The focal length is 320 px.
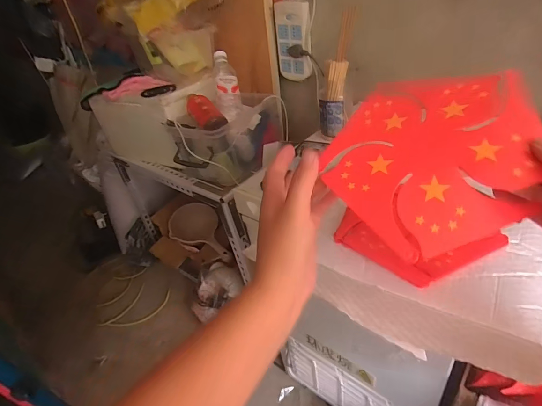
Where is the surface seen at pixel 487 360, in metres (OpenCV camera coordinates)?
(0.181, 0.132, 0.254)

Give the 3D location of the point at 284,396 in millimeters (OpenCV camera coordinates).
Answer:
(39, 524, 870)

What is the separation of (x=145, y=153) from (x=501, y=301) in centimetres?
95.8

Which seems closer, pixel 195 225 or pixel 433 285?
pixel 433 285

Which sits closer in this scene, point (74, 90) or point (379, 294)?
point (379, 294)

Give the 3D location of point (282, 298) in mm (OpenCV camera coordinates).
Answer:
(9, 75, 252)

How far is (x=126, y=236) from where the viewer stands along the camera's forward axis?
1348 millimetres

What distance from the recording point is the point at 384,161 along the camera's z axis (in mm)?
274

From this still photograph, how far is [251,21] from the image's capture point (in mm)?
896

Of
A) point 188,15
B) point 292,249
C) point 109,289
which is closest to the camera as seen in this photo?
point 292,249

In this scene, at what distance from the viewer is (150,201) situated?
139.1 cm

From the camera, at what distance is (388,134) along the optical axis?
289 millimetres

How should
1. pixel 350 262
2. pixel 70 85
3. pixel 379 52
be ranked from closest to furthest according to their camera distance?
pixel 350 262 < pixel 379 52 < pixel 70 85

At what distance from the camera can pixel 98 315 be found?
1.20 meters

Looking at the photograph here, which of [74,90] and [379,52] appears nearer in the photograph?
[379,52]

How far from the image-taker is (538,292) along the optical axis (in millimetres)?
298

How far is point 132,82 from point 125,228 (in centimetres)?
69.1

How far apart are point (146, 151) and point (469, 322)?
0.94 m

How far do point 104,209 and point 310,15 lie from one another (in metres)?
1.24

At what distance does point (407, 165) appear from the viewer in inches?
10.39

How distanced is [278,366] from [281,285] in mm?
741

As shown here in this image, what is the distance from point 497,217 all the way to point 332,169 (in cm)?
13.7

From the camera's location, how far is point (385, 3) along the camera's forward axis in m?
0.67
